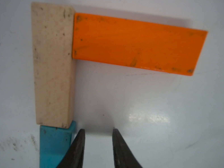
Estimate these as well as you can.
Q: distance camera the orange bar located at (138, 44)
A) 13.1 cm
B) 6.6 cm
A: B
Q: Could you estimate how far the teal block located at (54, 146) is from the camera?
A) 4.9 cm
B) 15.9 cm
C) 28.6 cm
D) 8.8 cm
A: D
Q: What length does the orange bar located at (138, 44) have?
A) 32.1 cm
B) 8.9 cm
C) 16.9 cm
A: B
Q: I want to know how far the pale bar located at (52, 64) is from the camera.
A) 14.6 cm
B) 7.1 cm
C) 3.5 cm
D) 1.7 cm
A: B
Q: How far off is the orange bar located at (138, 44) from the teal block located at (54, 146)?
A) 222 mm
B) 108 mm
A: B
